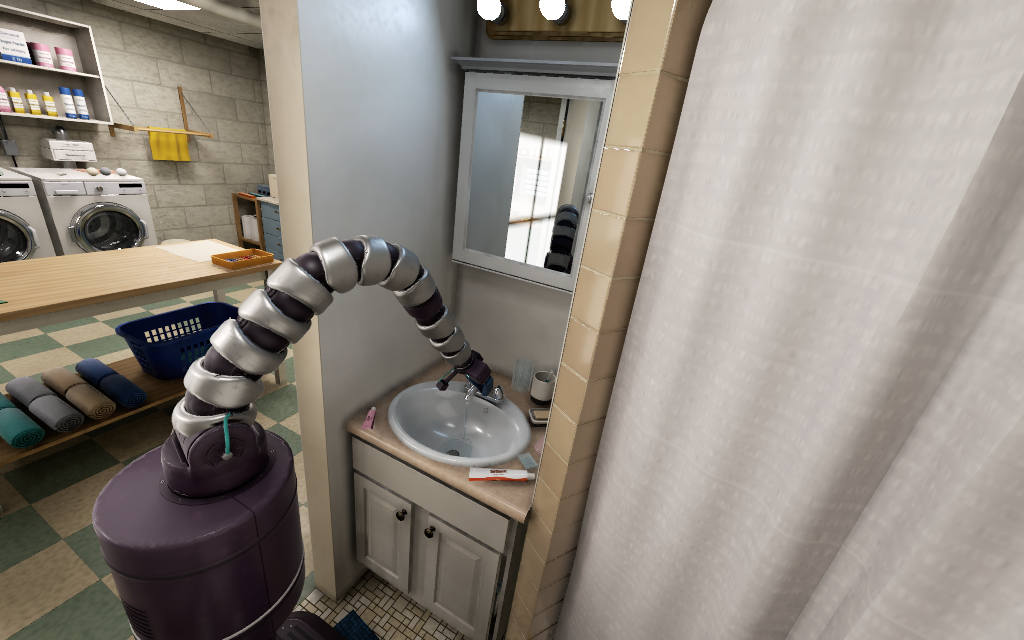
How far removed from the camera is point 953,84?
1.358 feet

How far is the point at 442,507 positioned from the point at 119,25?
497.9 cm

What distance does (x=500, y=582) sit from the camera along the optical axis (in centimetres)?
139.6

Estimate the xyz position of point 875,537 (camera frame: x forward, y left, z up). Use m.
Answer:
(0.526, -0.480, -0.287)

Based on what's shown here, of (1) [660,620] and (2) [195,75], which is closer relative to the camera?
(1) [660,620]

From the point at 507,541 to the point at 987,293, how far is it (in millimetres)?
1091

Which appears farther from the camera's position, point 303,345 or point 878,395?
point 303,345

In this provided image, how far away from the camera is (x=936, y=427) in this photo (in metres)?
0.466

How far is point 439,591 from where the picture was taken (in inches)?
52.49

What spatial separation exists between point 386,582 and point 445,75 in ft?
6.149

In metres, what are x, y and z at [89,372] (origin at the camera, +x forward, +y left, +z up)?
(2.123, 2.250, -0.280)

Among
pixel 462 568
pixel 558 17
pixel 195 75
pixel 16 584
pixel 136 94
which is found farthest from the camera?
pixel 195 75

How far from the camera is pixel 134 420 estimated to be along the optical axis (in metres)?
2.241

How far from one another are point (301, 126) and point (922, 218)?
1063 millimetres

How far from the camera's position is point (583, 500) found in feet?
3.281

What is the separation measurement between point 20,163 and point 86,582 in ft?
11.961

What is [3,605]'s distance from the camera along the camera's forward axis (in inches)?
54.03

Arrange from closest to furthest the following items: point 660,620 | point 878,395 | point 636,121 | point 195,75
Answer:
point 878,395
point 636,121
point 660,620
point 195,75

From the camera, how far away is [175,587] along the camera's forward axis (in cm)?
64.0

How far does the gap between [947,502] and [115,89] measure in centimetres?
551.2

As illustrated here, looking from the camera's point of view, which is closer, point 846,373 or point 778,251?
point 846,373

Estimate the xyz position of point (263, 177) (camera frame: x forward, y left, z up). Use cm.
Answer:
(486.6, 303.4, 174.0)

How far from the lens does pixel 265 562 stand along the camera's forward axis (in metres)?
0.732
